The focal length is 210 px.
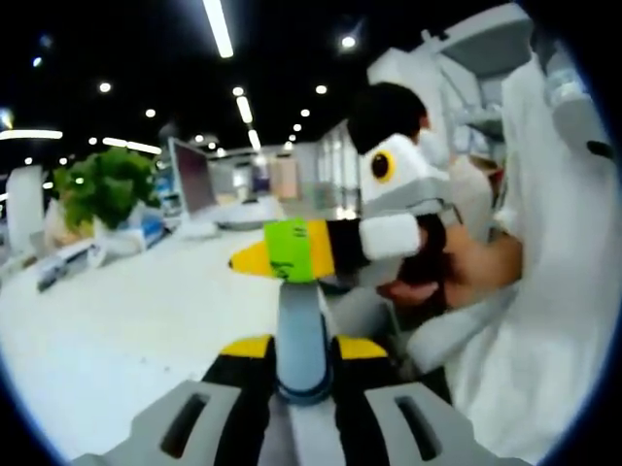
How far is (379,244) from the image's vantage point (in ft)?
0.314

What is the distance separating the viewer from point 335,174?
528.1 cm

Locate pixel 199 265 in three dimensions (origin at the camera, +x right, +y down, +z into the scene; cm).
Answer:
(-16.1, 3.5, 27.1)

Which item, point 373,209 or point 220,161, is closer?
point 373,209

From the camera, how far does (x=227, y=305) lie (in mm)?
176

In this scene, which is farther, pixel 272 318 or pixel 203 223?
pixel 203 223

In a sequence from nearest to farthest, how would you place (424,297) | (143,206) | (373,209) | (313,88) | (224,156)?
(424,297)
(373,209)
(143,206)
(313,88)
(224,156)

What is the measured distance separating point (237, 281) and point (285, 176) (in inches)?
242.41

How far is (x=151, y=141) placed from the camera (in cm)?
364.7

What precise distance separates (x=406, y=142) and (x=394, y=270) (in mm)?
104

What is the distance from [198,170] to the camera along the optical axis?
2.027ft

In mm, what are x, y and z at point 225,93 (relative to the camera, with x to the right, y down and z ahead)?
(-1588, -2792, 2941)

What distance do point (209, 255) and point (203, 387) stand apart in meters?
0.290

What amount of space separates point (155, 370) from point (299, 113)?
17.425 ft

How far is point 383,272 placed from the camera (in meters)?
0.123

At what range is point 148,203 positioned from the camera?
40.8 centimetres

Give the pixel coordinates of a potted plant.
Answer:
(102, 189)

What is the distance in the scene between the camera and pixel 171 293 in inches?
7.52

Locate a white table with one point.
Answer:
(117, 330)

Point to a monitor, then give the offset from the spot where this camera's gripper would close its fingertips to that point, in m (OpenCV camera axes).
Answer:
(192, 175), offset (-0.365, -0.258, 0.428)
